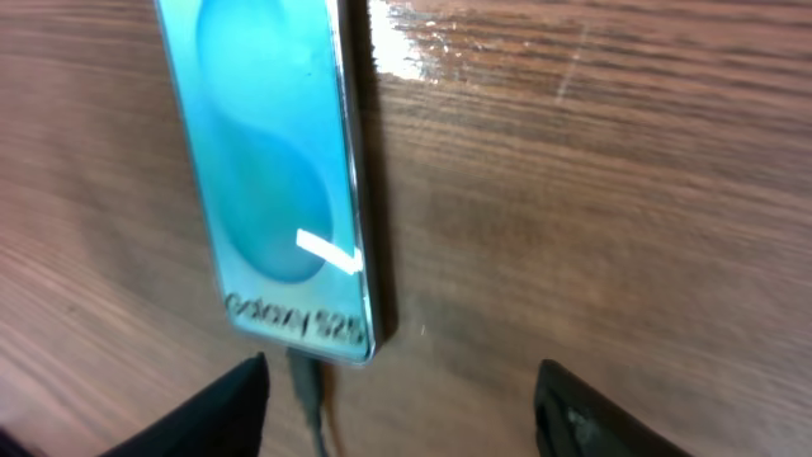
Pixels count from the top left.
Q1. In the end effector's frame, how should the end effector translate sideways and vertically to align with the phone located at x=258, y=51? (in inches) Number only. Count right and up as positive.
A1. [-1.6, 2.7]

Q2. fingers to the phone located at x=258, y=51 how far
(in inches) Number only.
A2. 3.8

